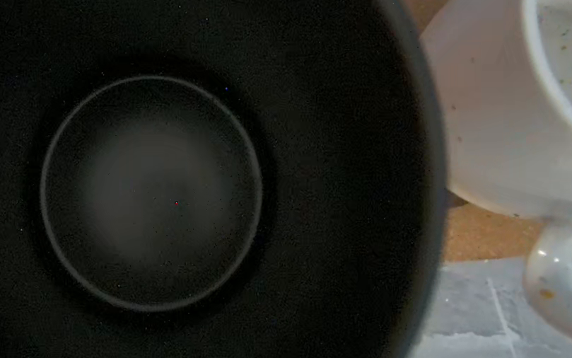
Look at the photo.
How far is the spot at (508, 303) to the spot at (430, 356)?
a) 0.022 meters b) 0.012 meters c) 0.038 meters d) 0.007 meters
c)

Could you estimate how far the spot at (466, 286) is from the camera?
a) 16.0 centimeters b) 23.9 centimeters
b)

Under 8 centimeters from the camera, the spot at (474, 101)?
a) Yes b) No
b)

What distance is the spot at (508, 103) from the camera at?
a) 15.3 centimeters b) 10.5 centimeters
a)

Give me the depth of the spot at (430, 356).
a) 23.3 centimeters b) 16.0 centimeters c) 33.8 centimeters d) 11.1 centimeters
a)

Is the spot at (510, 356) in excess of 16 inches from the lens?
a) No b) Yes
a)

